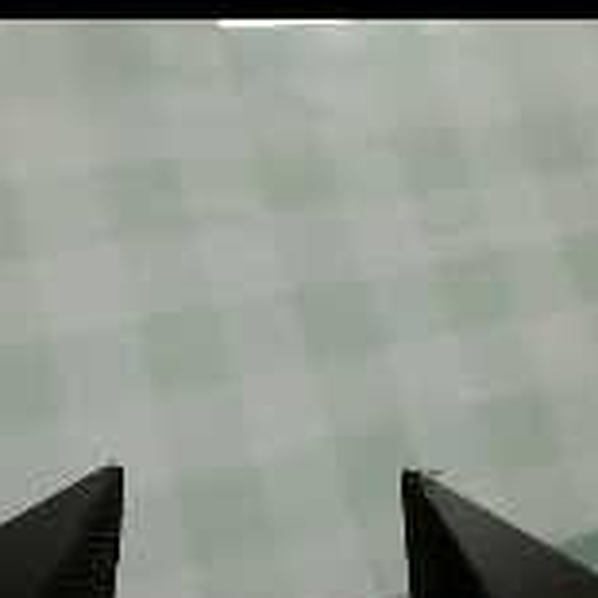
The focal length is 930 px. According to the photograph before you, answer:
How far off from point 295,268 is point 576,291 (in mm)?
156

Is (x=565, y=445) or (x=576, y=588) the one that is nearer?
(x=576, y=588)

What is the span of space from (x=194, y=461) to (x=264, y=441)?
0.034 metres

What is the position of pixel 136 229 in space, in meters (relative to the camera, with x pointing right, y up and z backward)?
(-0.075, 0.032, -0.432)

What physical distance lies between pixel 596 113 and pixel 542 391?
6.86 inches

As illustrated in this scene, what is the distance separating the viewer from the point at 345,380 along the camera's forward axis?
440 millimetres

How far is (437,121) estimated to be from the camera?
50.5cm

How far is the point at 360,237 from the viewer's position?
46.7cm

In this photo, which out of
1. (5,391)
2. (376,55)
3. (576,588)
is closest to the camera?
(576,588)

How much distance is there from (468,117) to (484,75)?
3.1 centimetres

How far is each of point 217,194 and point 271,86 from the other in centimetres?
6.9

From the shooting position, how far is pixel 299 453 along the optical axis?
1.383ft

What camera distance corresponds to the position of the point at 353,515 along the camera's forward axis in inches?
16.52

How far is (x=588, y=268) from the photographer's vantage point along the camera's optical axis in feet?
1.652

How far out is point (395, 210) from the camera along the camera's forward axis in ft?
1.571

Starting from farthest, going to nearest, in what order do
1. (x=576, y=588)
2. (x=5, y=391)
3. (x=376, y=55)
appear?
(x=376, y=55), (x=5, y=391), (x=576, y=588)

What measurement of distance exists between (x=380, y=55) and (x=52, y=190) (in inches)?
7.64

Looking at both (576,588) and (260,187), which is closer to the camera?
(576,588)

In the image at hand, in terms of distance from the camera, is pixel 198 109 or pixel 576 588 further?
pixel 198 109

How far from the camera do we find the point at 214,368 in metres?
0.422

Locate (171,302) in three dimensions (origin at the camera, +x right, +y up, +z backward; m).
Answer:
(-0.059, -0.002, -0.426)

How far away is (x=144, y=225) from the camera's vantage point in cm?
43.4

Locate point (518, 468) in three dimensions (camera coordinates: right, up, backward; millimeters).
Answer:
(108, -83, -453)
